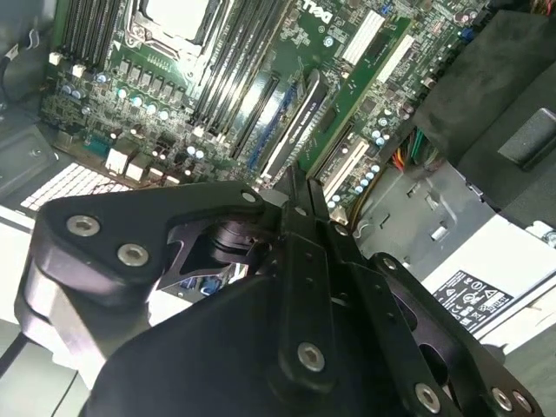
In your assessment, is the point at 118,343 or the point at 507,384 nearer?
the point at 118,343

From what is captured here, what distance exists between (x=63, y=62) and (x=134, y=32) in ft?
0.22

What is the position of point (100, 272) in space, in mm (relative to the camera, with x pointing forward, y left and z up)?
(67, 35, -13)

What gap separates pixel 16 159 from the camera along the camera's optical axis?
26.7 centimetres

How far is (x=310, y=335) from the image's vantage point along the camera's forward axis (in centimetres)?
6.9

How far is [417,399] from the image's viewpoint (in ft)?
0.21

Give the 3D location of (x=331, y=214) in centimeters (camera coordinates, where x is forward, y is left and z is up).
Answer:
(37.4, -5.9, -0.9)

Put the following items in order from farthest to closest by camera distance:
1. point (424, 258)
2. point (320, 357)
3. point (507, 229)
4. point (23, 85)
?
point (23, 85), point (424, 258), point (507, 229), point (320, 357)

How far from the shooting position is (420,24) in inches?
10.99

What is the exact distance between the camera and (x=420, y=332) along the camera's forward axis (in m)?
0.11

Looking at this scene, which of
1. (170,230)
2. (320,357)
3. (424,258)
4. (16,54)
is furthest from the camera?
(16,54)

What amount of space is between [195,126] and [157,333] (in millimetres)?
287

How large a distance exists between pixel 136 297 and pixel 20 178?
0.26 meters

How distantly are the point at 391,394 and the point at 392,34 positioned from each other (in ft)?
0.93

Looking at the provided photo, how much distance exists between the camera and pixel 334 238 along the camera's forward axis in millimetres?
124

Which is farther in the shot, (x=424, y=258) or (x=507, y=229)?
(x=424, y=258)

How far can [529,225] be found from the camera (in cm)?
20.4

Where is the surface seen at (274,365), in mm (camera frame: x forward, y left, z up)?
(63, 0, -29)

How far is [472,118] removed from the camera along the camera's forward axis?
22.4 centimetres

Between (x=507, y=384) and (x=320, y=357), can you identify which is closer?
(x=320, y=357)

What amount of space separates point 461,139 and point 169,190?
202mm

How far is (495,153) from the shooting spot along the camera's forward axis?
0.20m

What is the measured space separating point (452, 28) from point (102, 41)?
295 millimetres
